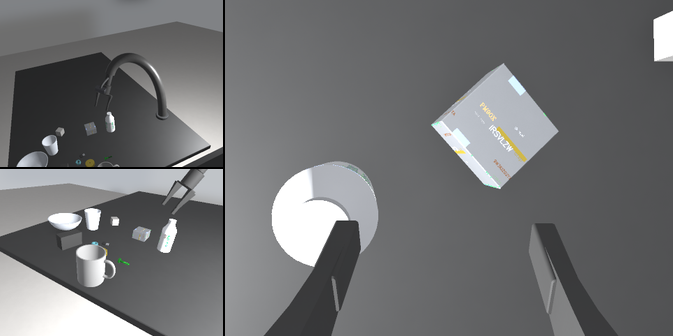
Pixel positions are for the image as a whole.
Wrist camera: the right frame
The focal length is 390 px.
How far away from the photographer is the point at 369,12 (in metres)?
0.324

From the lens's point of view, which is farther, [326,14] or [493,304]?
[493,304]

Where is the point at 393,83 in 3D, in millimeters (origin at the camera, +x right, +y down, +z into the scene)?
(-47, -72, 331)

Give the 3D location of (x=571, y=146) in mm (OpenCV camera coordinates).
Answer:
(115, -20, 368)

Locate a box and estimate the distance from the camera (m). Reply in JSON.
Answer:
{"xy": [496, 127], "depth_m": 0.306}

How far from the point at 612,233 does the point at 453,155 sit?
177mm

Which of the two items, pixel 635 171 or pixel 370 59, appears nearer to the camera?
pixel 370 59

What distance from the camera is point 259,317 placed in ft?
1.035

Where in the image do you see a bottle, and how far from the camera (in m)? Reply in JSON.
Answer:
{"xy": [324, 211], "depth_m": 0.185}

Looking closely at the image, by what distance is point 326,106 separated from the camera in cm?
32.0

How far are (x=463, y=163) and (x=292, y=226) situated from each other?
0.616ft

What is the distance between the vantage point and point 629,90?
1.244ft

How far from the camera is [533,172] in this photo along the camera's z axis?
14.22 inches

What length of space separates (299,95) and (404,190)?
11.4 centimetres

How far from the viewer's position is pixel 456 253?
0.349 m

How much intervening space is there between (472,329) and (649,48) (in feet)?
1.043

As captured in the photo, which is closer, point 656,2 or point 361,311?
point 361,311

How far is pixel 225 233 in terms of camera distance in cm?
30.8

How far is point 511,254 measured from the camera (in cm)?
36.0
